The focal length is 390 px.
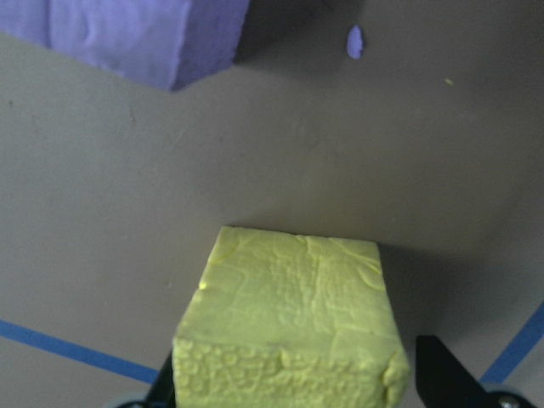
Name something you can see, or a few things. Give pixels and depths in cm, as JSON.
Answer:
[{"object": "small purple crumb", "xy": [355, 39], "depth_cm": 12.0}]

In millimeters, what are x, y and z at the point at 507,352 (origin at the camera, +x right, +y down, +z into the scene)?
(98, 62, 164)

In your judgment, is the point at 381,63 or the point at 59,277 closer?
the point at 381,63

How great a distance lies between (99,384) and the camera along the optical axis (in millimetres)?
192

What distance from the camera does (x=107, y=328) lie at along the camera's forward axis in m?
0.18

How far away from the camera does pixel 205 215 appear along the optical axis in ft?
0.49

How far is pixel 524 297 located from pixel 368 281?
0.08m

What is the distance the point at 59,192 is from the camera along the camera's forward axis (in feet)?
0.49

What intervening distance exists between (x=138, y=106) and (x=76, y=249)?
0.07 meters

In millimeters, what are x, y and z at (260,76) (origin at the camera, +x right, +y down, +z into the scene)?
(-5, -41, 127)

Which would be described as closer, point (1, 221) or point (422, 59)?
point (422, 59)

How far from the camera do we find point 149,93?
0.433 feet

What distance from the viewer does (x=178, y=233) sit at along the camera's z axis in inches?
6.04

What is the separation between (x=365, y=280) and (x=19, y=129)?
0.13 meters

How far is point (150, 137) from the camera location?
138mm

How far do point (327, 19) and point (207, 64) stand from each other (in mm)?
46

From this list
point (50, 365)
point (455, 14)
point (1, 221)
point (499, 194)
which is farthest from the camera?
point (50, 365)

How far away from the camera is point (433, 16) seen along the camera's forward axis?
4.57 inches
